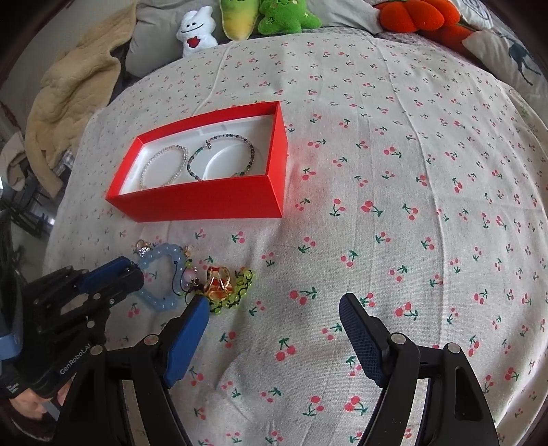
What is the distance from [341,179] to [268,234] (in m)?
0.082

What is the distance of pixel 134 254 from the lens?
0.641 ft

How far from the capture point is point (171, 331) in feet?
0.252

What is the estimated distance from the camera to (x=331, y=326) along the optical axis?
5.25 inches

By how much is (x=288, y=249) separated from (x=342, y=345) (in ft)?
0.267

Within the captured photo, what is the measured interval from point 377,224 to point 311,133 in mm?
122

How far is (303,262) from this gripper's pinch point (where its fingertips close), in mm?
38

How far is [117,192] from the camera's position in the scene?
0.582 ft

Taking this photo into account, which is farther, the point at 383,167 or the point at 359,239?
the point at 383,167

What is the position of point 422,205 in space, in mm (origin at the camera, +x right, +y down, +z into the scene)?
(128, -31, 150)

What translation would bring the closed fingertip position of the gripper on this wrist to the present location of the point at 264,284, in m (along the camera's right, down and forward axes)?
(-0.009, -0.004, 0.028)

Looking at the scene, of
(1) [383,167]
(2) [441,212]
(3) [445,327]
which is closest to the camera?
(3) [445,327]

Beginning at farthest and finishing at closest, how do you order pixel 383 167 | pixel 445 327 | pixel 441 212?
1. pixel 383 167
2. pixel 441 212
3. pixel 445 327

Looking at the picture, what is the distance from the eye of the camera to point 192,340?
84 mm

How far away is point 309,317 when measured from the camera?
5.45 inches

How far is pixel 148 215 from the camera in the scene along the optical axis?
19.5cm

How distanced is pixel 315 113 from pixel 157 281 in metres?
0.245

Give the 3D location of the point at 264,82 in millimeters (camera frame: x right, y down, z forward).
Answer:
(-17, -242, 256)

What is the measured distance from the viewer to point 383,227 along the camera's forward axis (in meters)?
0.150

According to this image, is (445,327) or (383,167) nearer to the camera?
(445,327)

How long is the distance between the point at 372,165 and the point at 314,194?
0.218 ft

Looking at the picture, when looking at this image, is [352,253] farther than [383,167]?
No

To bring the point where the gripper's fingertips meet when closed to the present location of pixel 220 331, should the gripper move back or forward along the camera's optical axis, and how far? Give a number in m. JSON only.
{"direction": "forward", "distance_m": 0.019}

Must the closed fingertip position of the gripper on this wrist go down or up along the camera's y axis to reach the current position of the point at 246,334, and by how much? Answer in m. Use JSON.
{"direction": "down", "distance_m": 0.032}

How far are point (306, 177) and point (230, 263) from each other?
0.102 meters

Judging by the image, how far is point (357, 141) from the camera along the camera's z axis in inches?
7.40

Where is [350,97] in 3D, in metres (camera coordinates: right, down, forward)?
(0.100, -0.191, 0.220)
